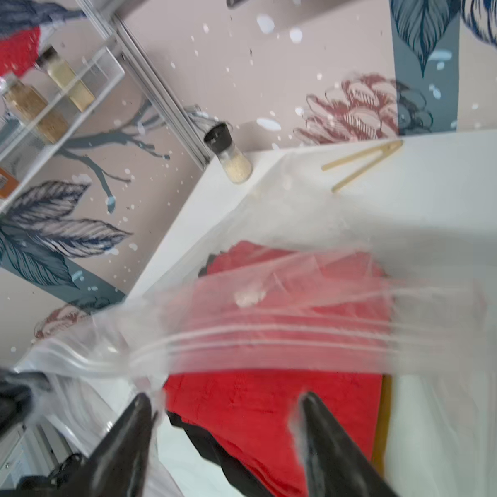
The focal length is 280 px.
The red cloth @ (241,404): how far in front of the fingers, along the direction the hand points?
Roughly 6.0 inches.
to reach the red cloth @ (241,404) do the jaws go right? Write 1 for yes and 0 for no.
1
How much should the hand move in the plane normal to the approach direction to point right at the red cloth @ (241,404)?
0.8 inches to the right and 8.4 inches down.
